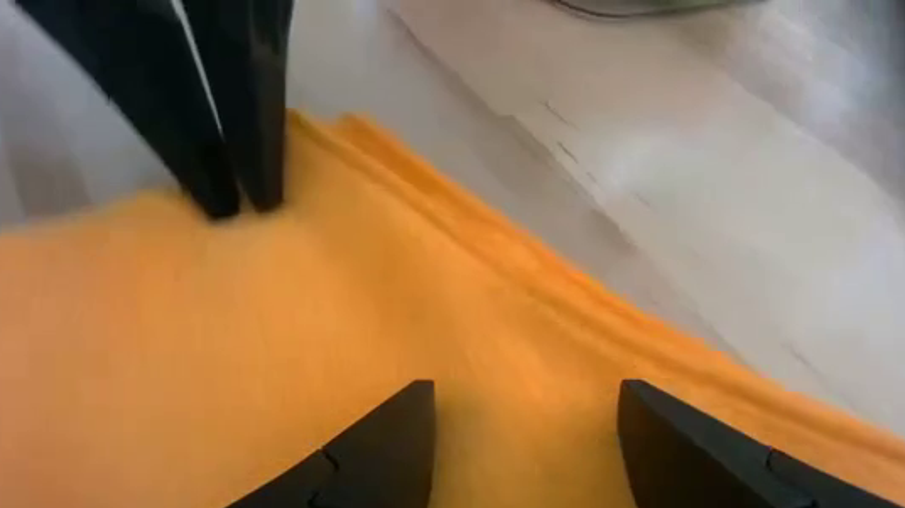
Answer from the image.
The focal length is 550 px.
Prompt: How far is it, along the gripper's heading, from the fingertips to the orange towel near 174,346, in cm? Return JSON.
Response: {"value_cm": 1.2}

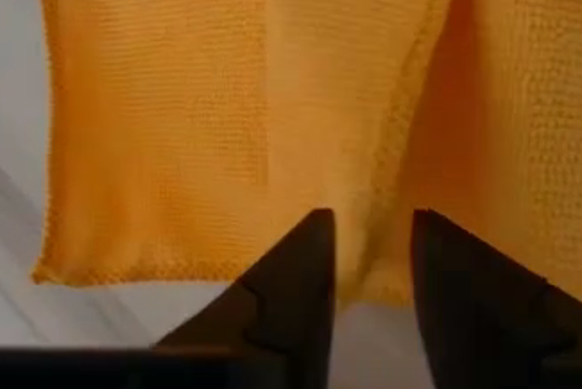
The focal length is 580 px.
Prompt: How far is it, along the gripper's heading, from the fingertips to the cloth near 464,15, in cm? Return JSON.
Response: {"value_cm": 2.2}

